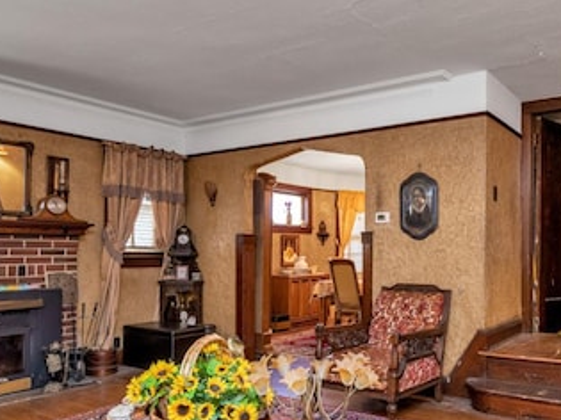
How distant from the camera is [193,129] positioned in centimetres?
633

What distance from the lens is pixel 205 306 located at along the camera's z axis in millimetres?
6134

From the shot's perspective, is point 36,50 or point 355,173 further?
point 355,173

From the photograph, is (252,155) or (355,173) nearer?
(252,155)

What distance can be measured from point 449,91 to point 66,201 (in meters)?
3.72

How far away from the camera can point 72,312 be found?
5369mm

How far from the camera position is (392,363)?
340 cm

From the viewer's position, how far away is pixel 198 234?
6.24 meters

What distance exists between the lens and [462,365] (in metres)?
3.90

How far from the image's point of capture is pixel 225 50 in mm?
3927

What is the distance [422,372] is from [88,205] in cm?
368

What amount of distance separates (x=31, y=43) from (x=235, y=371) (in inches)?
123

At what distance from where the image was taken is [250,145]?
574 cm

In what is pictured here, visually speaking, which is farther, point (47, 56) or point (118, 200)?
point (118, 200)

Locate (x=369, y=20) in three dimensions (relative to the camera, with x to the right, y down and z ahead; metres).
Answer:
(0.57, -1.17, 3.20)

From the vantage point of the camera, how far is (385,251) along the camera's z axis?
4.55m

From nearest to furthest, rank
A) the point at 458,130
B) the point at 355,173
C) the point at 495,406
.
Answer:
the point at 495,406, the point at 458,130, the point at 355,173

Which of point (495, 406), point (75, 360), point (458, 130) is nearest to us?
point (495, 406)

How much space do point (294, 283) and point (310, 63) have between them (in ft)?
14.9

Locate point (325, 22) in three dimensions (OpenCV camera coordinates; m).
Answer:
(0.30, -1.17, 3.30)

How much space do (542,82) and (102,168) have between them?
4298 millimetres

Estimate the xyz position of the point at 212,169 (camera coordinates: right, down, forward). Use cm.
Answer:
(-70, -44, 612)

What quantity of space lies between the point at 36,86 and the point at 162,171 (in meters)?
1.43
